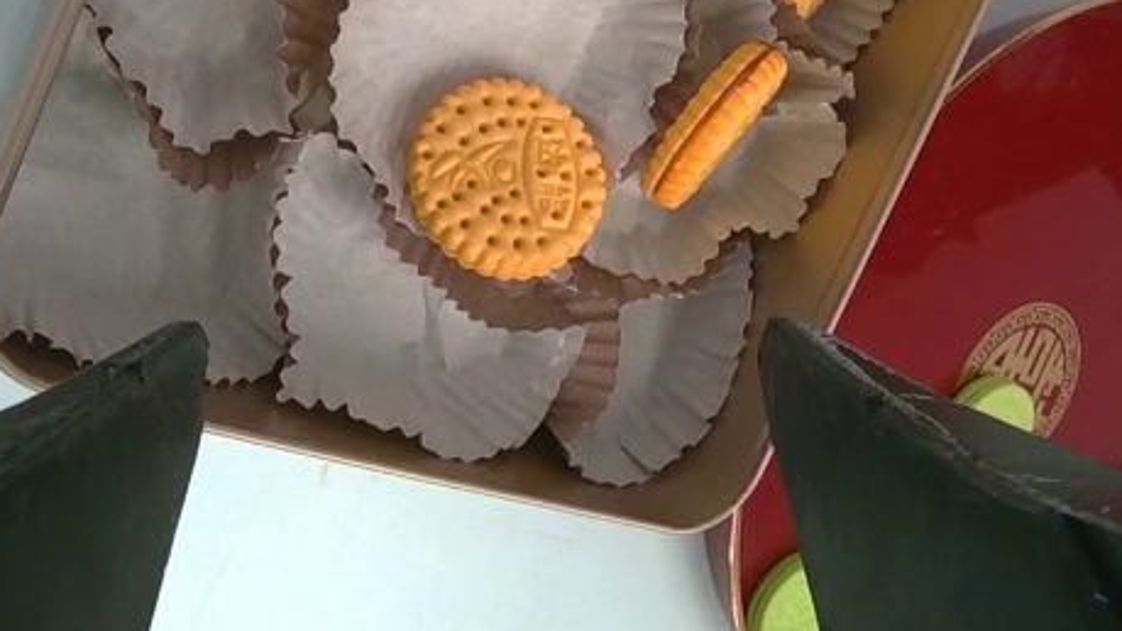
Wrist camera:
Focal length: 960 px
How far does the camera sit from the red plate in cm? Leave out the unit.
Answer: 35.0
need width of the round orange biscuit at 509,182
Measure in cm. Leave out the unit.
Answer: 4.7
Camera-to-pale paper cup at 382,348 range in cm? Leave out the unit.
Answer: 22.2
